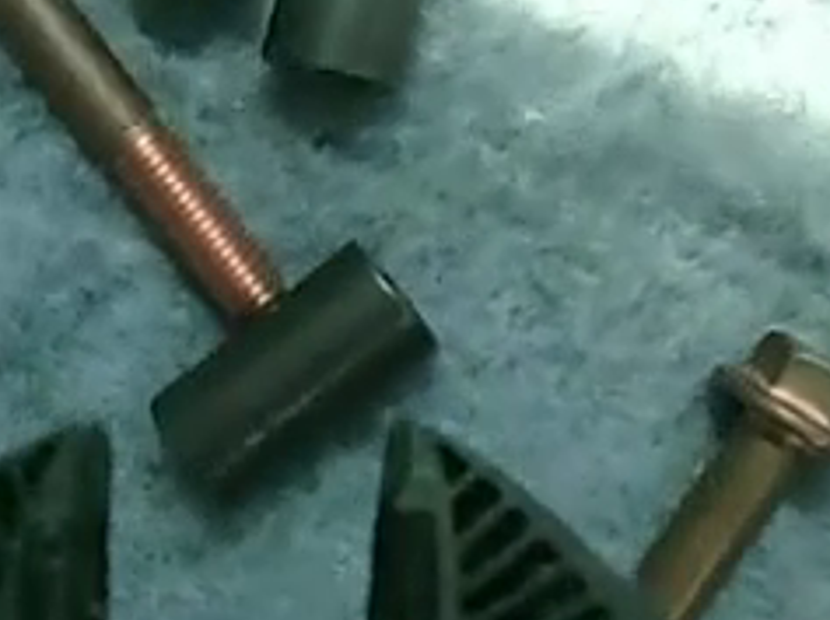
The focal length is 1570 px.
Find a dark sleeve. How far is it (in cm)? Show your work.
Position in the image: (288, 366)
Endpoints: (173, 464), (403, 292)
Size in pixels = sqrt((403 - 173)**2 + (464 - 292)**2) = 287 px
Real size ~ 3.6 cm
Depth = focal length * real size / size in pixels = 1570 * 3.6 / 287 = 19.7 cm
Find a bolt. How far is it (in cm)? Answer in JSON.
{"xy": [68, 64], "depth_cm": 20.2}
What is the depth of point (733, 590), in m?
0.204
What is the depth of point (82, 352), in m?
0.210
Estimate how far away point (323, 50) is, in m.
0.192
